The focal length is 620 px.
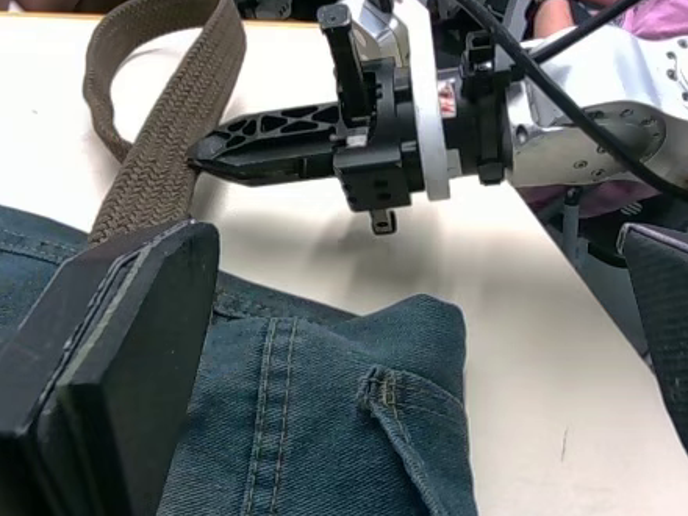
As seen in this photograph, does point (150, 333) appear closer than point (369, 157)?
Yes

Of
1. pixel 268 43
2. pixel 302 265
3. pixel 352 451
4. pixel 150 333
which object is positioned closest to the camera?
pixel 150 333

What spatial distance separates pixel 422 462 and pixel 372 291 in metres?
0.124

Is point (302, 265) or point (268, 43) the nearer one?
point (302, 265)

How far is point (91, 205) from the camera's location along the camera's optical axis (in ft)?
1.131

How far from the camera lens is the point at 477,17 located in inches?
9.31

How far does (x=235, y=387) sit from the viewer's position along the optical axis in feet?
0.732

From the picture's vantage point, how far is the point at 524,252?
35.7cm

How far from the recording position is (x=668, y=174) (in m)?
0.259

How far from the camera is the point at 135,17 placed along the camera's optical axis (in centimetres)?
41.8

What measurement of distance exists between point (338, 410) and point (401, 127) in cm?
11.8

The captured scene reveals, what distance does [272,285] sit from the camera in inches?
12.41

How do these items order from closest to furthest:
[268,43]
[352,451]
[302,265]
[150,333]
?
[150,333] < [352,451] < [302,265] < [268,43]

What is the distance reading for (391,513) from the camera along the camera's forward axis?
19.8 cm

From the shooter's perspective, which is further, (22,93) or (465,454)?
(22,93)

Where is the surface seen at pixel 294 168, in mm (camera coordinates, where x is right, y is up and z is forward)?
(-23, 42, 285)

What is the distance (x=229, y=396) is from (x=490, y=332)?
0.465ft

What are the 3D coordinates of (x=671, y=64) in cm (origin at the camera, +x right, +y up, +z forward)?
(13.6, 8.0, 24.1)

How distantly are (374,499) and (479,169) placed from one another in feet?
0.465

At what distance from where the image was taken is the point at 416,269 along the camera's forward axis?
1.097ft

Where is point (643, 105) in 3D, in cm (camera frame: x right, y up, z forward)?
(11.7, 6.0, 22.9)

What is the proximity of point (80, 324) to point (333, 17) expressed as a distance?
0.200 m

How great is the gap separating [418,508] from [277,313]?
0.116 m
